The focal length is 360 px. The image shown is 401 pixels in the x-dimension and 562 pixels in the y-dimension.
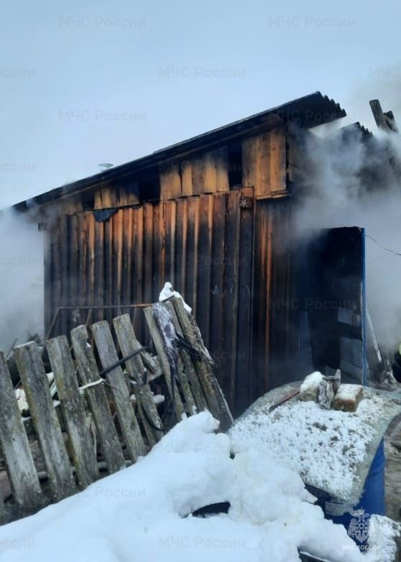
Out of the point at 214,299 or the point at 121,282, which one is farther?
the point at 121,282

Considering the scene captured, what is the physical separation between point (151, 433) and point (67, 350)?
3.30 ft

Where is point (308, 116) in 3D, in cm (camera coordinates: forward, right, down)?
(550, 164, -249)

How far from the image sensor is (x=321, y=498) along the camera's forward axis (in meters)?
2.27

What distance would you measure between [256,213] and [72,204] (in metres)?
4.67

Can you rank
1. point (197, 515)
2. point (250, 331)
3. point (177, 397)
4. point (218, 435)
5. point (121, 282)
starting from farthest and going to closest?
point (121, 282) > point (250, 331) > point (177, 397) > point (218, 435) > point (197, 515)

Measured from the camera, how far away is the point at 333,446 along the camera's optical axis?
97.6 inches

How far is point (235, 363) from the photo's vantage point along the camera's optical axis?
5621 millimetres

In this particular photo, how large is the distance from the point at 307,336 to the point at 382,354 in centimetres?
269

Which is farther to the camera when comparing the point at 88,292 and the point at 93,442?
the point at 88,292

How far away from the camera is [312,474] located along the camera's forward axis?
2.31 m

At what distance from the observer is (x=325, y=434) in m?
2.58

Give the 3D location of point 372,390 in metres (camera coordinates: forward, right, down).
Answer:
(3.46, 1.64, 1.04)

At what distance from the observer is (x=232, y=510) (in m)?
2.08

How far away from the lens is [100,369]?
9.82 ft

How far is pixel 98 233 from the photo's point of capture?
768cm

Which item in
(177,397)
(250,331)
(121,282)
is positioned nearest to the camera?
(177,397)

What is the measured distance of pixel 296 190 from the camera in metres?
5.71

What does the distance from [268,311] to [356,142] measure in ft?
12.7

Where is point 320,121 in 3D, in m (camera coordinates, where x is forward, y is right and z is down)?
(5.58, 1.84, -2.45)

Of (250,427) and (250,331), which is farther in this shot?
(250,331)

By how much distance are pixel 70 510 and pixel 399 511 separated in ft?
12.7

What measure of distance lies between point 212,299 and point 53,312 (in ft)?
14.5
